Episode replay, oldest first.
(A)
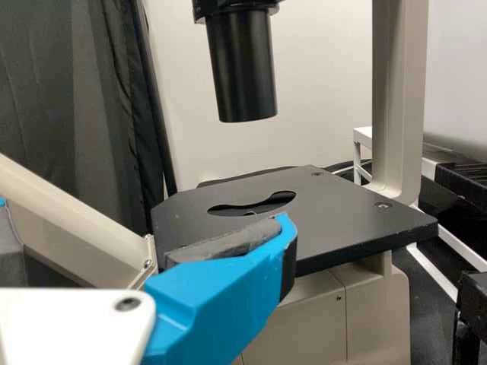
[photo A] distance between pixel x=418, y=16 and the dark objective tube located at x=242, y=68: 137 millimetres
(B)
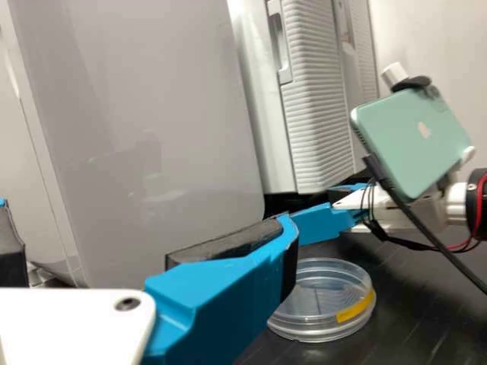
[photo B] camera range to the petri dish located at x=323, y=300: 263 millimetres
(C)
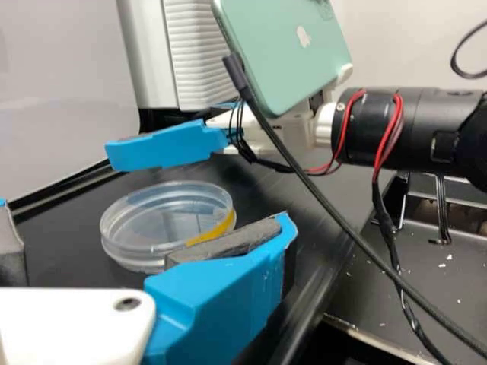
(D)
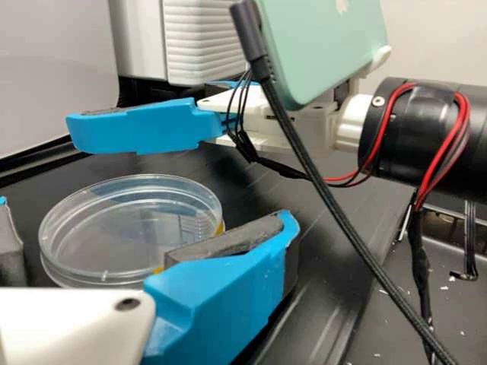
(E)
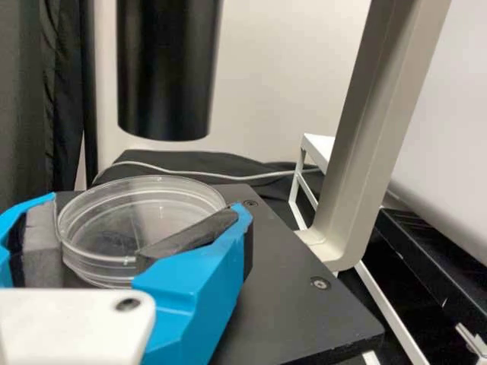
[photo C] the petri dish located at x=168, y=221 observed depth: 242 millimetres
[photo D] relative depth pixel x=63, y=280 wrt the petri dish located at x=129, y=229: -43 millimetres
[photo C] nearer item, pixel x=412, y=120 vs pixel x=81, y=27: pixel x=412, y=120
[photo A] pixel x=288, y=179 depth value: 313 millimetres
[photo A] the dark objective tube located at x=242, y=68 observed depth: 222 millimetres
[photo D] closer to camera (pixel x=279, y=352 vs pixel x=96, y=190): pixel x=279, y=352
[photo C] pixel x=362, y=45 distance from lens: 630 millimetres
